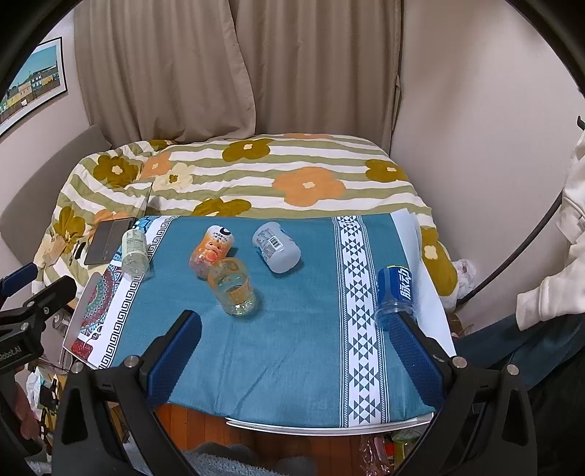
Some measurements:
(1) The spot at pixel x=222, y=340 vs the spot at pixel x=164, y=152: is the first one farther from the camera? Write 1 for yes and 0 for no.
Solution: 0
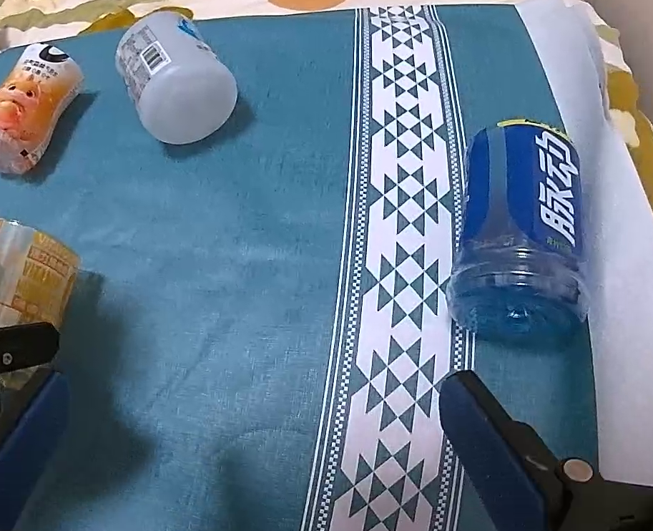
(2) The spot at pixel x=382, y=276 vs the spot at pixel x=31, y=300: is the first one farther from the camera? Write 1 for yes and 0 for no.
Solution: 1
